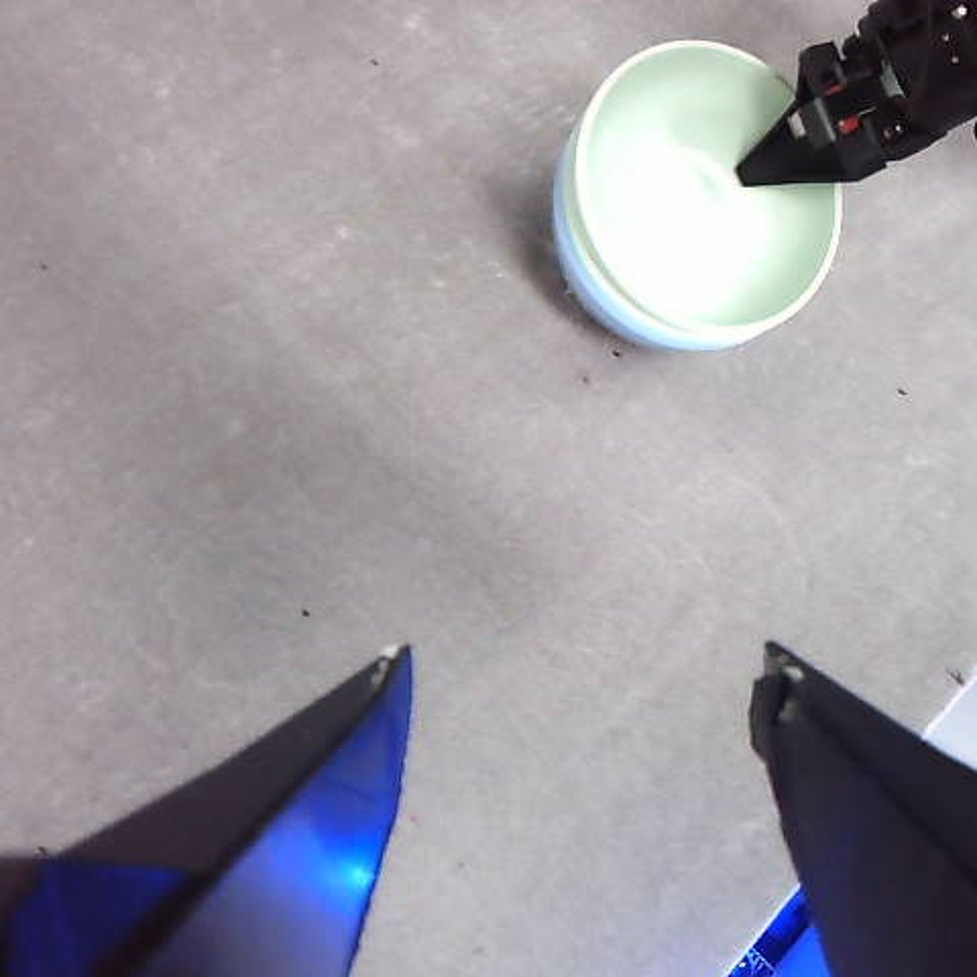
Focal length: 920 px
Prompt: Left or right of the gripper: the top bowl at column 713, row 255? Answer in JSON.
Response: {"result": "right"}

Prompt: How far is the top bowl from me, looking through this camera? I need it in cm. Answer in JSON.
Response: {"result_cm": 49.4}

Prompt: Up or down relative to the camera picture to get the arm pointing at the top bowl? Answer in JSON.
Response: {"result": "up"}

